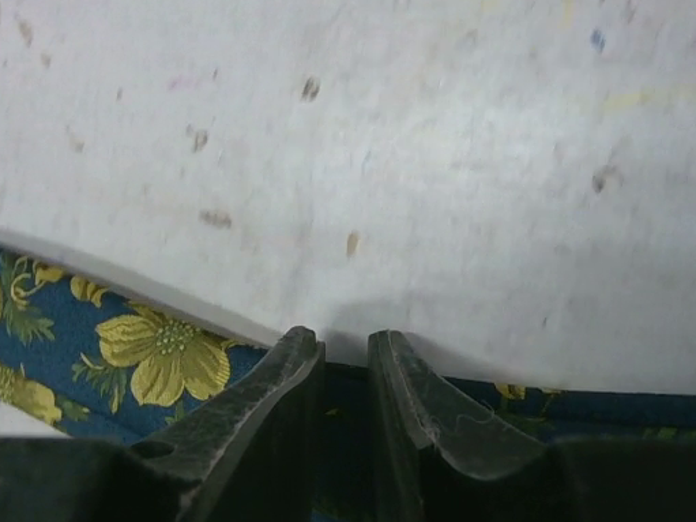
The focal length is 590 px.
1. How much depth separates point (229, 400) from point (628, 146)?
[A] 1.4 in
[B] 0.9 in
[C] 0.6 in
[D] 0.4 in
[A]
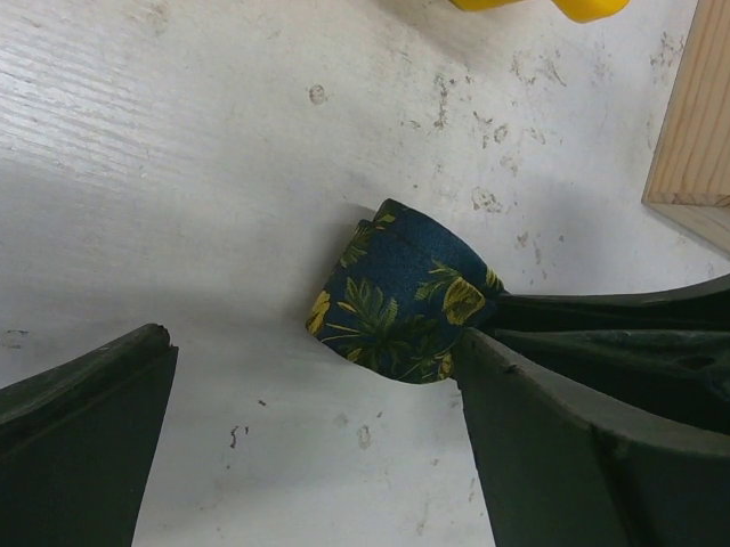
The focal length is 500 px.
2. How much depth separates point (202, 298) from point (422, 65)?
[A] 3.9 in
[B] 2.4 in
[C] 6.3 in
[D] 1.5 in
[D]
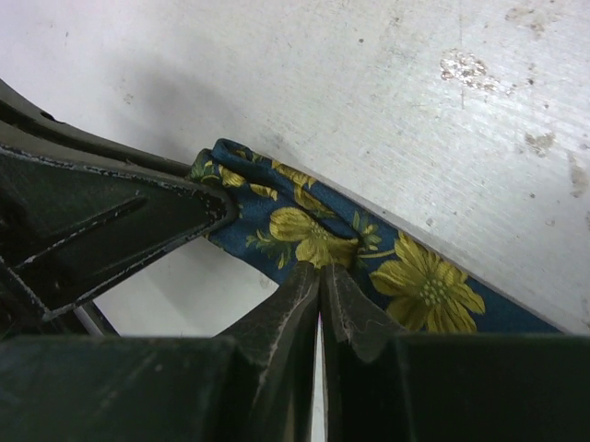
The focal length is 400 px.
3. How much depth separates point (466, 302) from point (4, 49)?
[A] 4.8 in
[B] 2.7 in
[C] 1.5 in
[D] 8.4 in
[D]
